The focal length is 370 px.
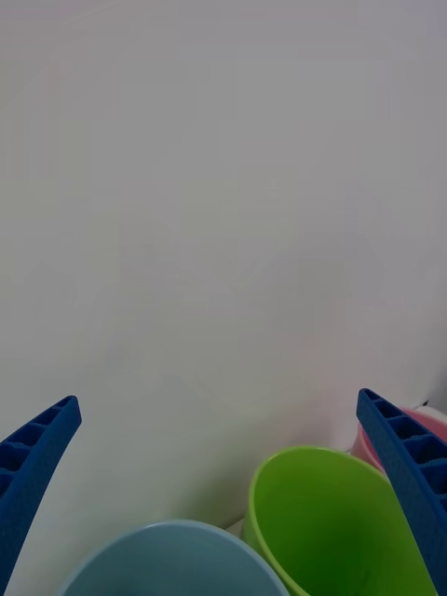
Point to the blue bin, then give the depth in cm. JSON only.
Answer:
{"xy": [176, 562], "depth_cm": 30.9}

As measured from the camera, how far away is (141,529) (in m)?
0.29

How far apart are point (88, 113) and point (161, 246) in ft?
0.36

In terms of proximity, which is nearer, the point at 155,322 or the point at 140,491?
the point at 155,322

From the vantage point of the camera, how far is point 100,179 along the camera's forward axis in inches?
10.27

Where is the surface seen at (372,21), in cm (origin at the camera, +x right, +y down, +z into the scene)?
(14.4, -26.6, 34.6)

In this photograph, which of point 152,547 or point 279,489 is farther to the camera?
point 279,489

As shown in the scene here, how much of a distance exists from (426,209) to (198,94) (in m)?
0.39

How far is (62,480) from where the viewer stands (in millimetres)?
330

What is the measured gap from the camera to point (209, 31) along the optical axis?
263mm

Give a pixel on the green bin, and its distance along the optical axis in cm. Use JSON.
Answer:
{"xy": [331, 521], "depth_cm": 41.6}

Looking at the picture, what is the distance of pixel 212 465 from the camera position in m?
0.45

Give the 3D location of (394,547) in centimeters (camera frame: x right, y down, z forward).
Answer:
(16.8, 24.2, 35.4)

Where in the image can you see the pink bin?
(370, 449)

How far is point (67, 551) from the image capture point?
361mm

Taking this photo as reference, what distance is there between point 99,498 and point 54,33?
385 mm

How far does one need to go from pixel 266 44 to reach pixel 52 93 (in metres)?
0.17

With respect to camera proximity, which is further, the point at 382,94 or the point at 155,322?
the point at 382,94

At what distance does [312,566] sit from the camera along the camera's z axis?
1.428ft

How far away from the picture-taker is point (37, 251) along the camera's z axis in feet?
0.84
